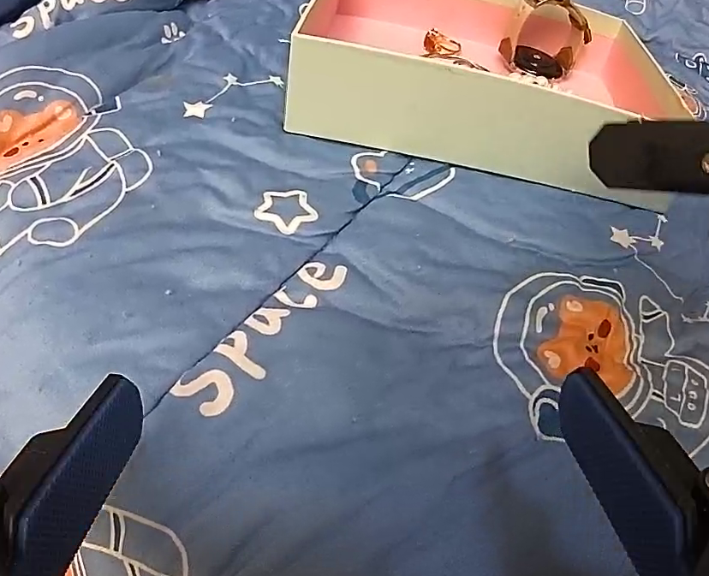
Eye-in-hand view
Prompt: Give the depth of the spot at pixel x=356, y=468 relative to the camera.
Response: Roughly 5.4 inches from the viewpoint.

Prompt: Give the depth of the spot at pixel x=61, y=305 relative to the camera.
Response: Roughly 5.8 inches from the viewpoint.

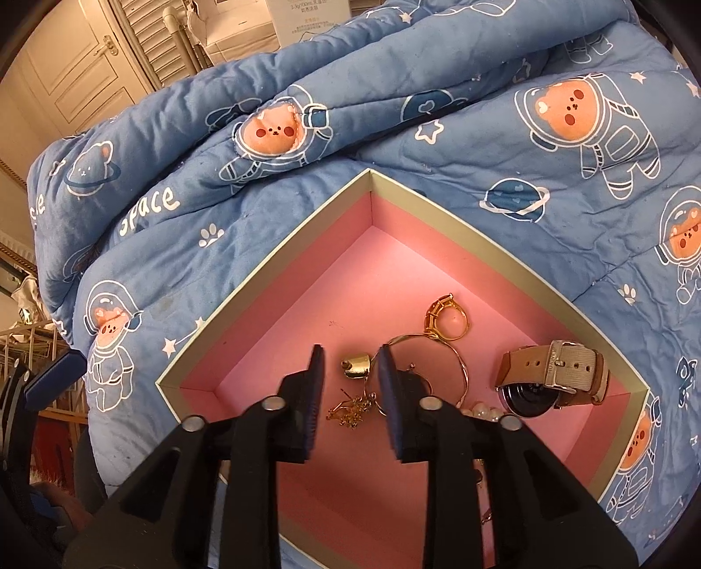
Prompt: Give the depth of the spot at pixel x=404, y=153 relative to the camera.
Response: Roughly 7.0 inches from the viewpoint.

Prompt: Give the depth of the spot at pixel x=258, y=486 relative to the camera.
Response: Roughly 1.7 inches from the viewpoint.

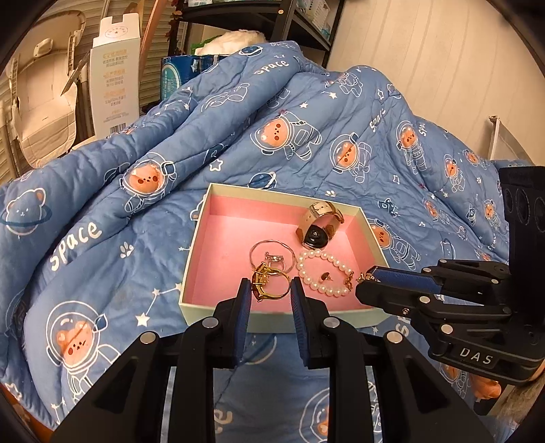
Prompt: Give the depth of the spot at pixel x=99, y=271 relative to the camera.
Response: Roughly 5.8 inches from the viewpoint.

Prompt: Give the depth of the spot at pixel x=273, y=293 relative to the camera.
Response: Roughly 8.0 inches from the viewpoint.

